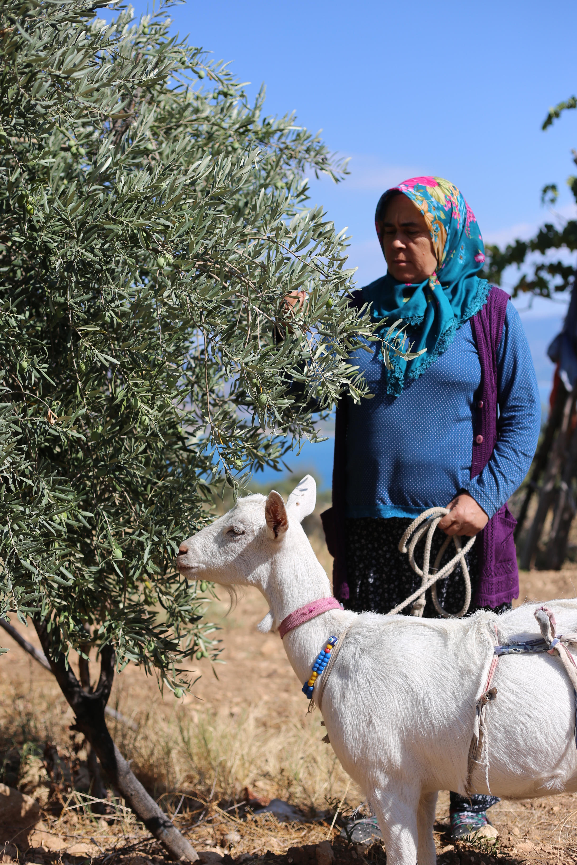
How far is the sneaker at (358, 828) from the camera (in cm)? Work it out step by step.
Opposite edges: (340, 834), (380, 829)
Real size across the view ≈ 17.7 cm
Size in the image = √((380 − 340)² + (834 − 829)²) = 40 px
Focal length ≈ 740 px
Depth = focal length × real size / size in the image = 740 × 17.7 / 40 = 327.4 cm
